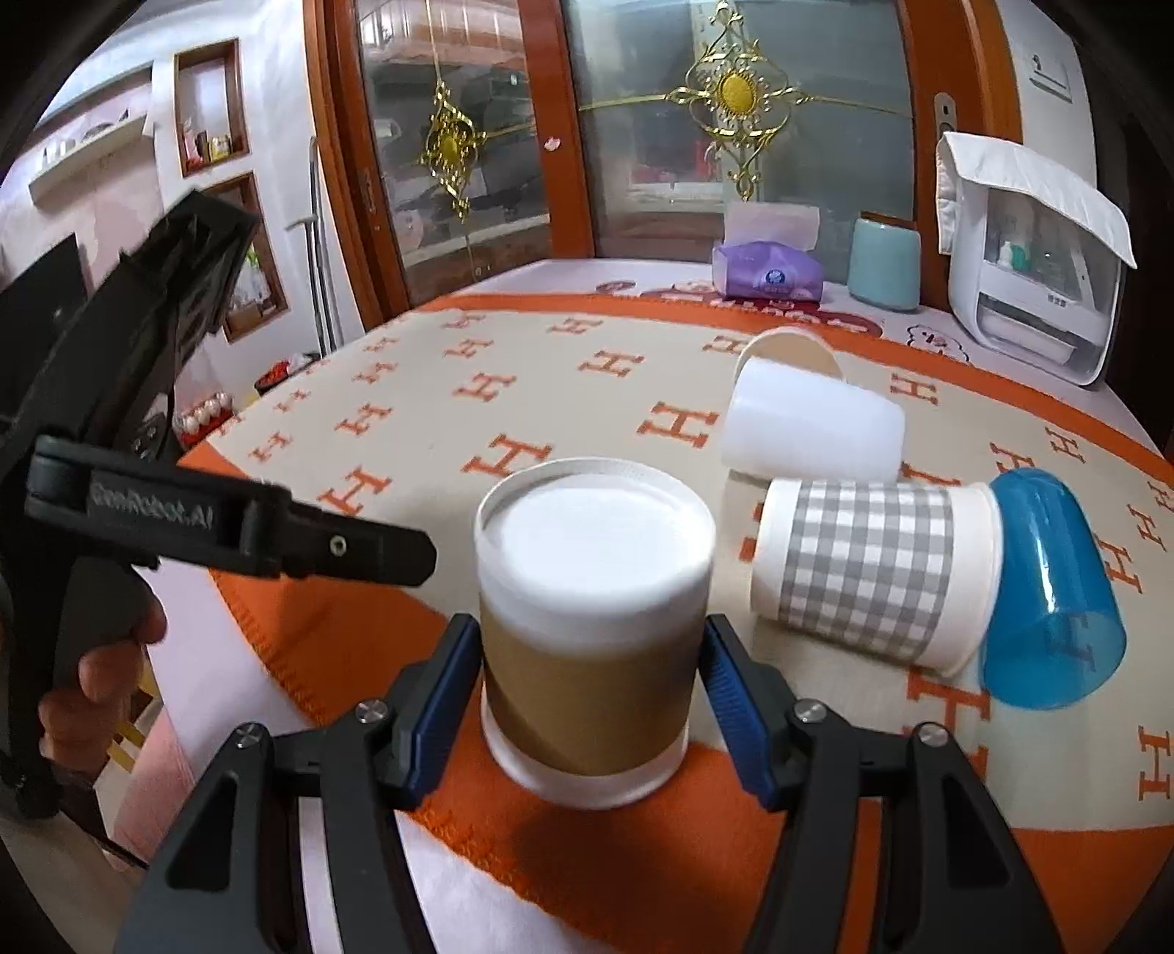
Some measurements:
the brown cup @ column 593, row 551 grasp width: 5.3 cm
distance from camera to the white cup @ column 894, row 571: 11.3 cm
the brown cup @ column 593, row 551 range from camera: 9.8 cm
